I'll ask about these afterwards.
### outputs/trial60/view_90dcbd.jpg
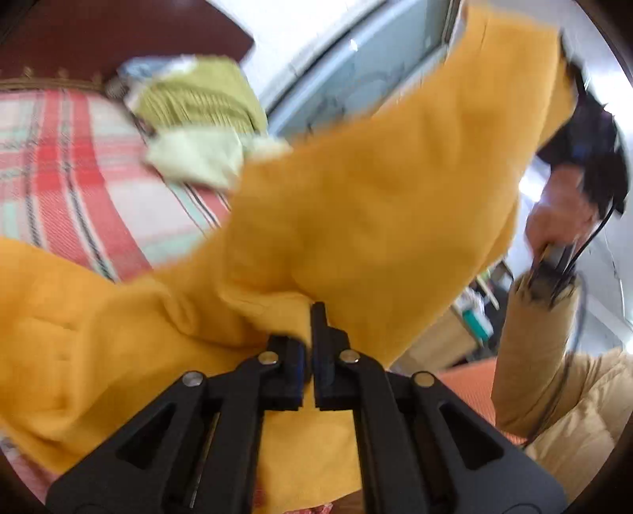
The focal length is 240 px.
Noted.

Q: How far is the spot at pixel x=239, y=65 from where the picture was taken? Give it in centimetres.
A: Maybe 50 centimetres.
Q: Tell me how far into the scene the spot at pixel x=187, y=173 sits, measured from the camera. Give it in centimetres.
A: Somewhere near 31 centimetres.
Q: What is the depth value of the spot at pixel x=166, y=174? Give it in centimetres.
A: Estimated at 29 centimetres.
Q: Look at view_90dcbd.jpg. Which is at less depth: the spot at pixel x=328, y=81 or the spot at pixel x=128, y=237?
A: It's the spot at pixel x=128, y=237.
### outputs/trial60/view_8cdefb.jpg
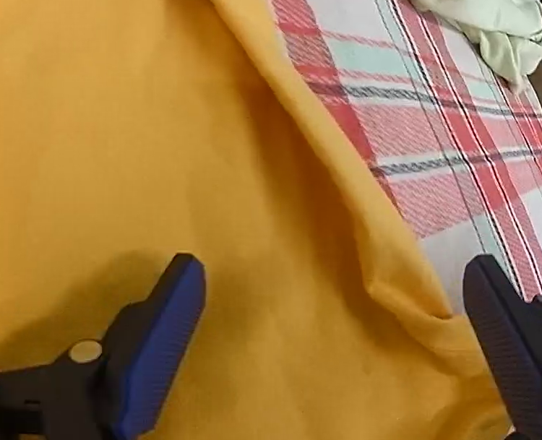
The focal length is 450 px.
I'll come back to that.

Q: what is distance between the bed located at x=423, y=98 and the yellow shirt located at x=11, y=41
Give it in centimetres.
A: About 26 centimetres apart.
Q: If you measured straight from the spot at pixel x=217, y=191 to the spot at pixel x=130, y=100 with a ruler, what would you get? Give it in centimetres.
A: It's about 4 centimetres.
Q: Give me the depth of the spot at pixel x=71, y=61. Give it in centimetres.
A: 12 centimetres, roughly.
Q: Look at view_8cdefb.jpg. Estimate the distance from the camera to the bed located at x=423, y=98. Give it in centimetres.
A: About 29 centimetres.
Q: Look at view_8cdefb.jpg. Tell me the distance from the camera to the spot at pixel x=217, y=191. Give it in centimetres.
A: Estimated at 15 centimetres.
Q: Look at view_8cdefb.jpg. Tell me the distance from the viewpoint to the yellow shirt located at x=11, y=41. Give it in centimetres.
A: The depth is 11 centimetres.
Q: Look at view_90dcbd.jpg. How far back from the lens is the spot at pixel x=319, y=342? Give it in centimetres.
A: The depth is 9 centimetres.
